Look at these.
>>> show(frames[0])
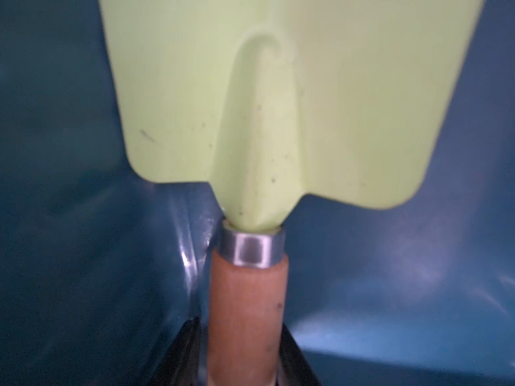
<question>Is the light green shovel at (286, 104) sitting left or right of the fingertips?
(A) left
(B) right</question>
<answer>B</answer>
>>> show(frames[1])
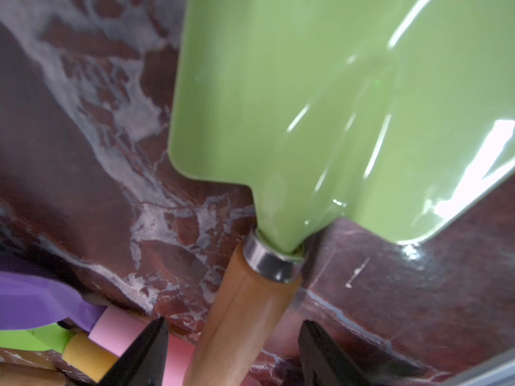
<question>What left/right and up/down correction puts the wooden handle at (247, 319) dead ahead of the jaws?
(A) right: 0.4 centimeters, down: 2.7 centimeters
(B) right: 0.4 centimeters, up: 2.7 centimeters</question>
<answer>B</answer>
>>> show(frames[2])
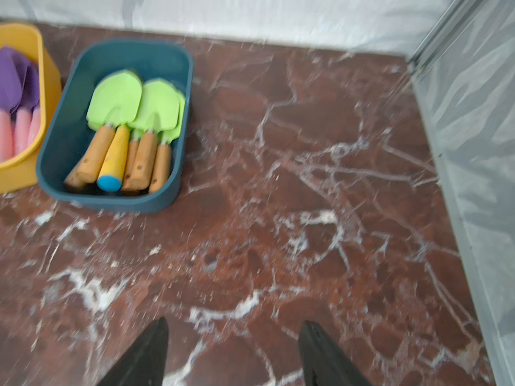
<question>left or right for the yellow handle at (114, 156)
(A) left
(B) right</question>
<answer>A</answer>
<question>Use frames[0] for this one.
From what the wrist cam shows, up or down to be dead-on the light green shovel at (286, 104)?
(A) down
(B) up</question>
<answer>B</answer>
